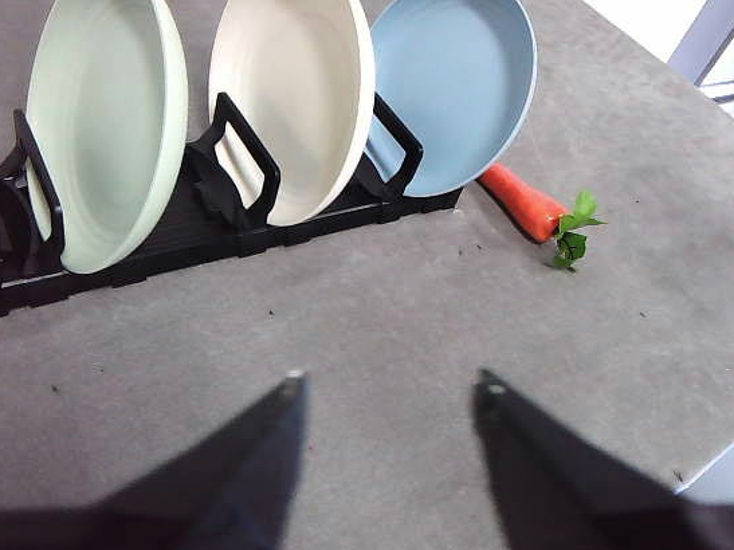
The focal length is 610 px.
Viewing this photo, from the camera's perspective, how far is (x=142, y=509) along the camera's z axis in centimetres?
7.9

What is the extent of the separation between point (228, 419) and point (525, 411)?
1.043 ft

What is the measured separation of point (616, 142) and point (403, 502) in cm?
59.1

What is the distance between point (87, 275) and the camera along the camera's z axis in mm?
423

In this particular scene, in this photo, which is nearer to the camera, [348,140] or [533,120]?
[348,140]

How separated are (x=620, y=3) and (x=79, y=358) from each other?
1.579 metres

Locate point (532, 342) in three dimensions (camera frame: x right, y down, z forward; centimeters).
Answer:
(13.9, 5.7, 50.8)

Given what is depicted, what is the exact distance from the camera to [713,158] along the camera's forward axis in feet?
2.720

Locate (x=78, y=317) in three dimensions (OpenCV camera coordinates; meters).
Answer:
(-0.192, 0.028, 0.417)

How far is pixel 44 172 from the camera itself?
395 millimetres

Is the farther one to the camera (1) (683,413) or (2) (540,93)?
(2) (540,93)

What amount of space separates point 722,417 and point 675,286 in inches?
6.01

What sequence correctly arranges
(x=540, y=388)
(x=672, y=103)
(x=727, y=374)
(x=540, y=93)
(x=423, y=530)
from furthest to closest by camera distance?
1. (x=672, y=103)
2. (x=540, y=93)
3. (x=727, y=374)
4. (x=540, y=388)
5. (x=423, y=530)

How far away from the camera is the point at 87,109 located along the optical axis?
1.433ft

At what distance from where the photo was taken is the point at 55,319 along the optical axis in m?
0.411

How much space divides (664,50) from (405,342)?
1.891 meters

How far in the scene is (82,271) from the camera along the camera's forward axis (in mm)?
396

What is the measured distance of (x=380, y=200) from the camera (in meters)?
0.551

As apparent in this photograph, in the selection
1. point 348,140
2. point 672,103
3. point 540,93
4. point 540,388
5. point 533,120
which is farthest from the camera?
point 672,103

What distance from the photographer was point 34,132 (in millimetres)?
439

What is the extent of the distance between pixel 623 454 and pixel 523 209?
250 millimetres

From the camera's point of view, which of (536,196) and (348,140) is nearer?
(348,140)

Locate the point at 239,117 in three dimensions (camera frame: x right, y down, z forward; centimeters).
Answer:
(-10.0, -12.4, 48.3)
